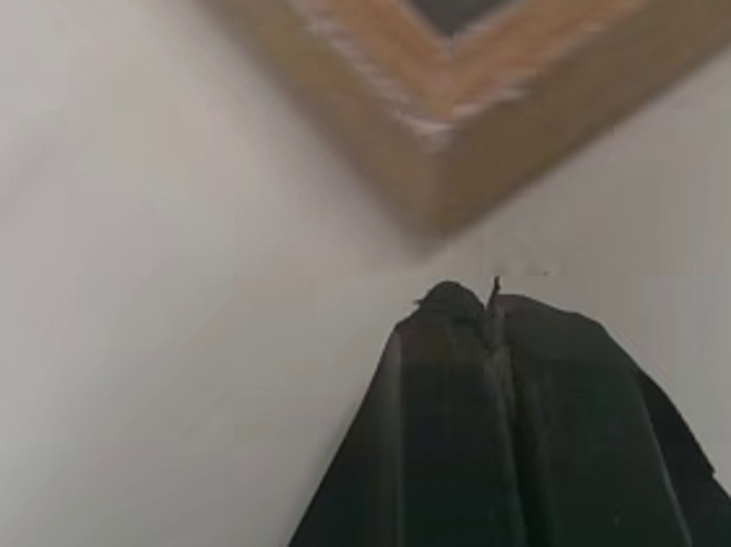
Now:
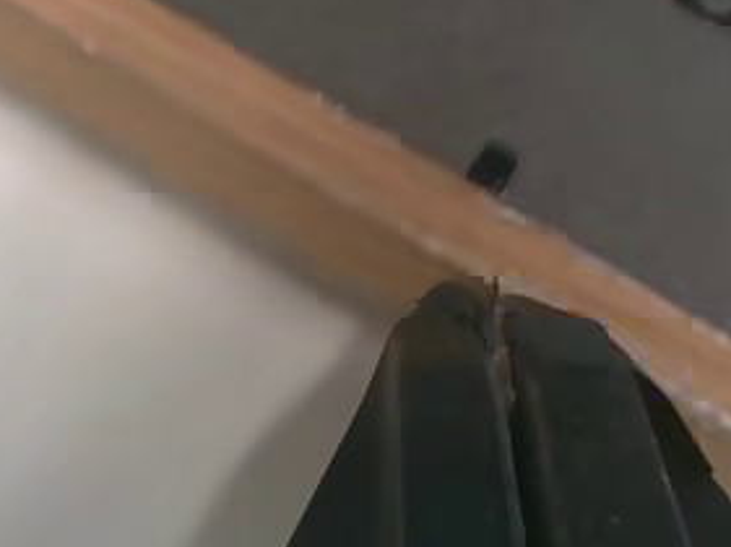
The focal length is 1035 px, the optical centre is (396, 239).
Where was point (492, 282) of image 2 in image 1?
moved
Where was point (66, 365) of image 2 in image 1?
out of view
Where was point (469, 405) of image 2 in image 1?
on the gripper
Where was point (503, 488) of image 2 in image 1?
on the gripper
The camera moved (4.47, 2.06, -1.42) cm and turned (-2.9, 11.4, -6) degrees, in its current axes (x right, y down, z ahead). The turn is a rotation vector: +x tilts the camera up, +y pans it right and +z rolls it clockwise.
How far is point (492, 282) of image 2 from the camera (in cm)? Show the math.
In image 1: it moved, so can't triangulate
Depth ≈ 10.0 cm
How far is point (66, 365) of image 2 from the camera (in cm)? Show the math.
In image 1: out of view, so can't triangulate
Depth ≈ 11.2 cm
